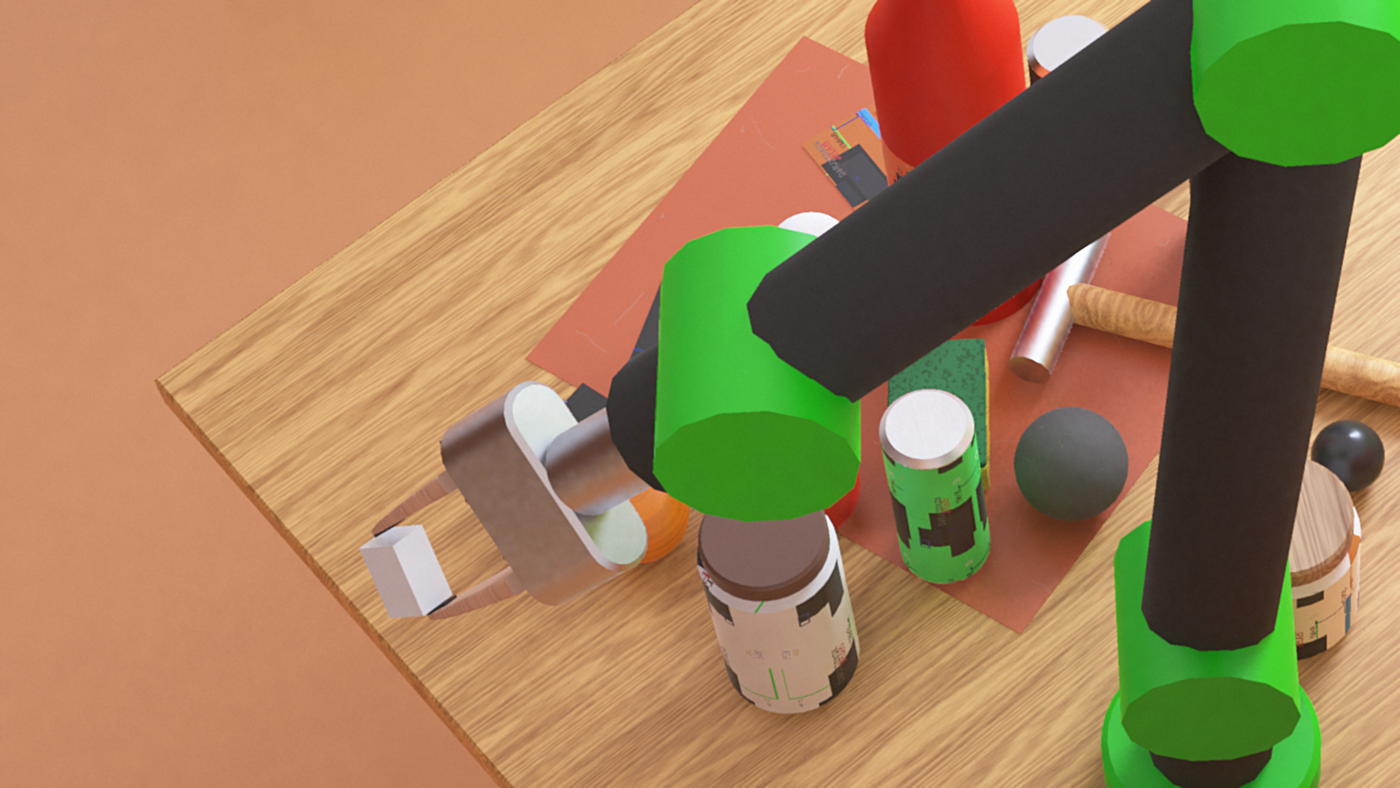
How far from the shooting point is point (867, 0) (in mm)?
2304

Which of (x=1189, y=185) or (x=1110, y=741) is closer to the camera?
(x=1110, y=741)

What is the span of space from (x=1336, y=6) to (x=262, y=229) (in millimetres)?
2066

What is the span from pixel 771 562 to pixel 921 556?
0.478 feet

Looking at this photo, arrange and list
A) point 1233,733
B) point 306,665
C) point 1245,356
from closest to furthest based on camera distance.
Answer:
point 1245,356 < point 1233,733 < point 306,665

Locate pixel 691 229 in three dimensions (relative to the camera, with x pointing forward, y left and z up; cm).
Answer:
(221.9, 0.5, 10.4)

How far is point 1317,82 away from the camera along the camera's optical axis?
1.38 m

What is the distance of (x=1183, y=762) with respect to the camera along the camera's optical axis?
189.0 centimetres

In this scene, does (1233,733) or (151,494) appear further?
(151,494)

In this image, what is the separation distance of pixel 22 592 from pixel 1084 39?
1379mm

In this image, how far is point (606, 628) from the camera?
2.07 meters

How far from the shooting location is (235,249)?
10.819 ft

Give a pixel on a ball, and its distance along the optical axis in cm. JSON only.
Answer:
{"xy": [1350, 453], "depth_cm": 201.3}

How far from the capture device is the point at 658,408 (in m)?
1.55

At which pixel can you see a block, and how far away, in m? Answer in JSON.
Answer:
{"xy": [406, 571], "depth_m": 1.787}

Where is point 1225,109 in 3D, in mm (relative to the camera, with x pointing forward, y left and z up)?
(1391, -209, 113)

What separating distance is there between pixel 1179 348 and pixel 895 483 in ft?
1.28

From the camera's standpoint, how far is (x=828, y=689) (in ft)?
6.56

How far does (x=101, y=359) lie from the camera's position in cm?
324.8
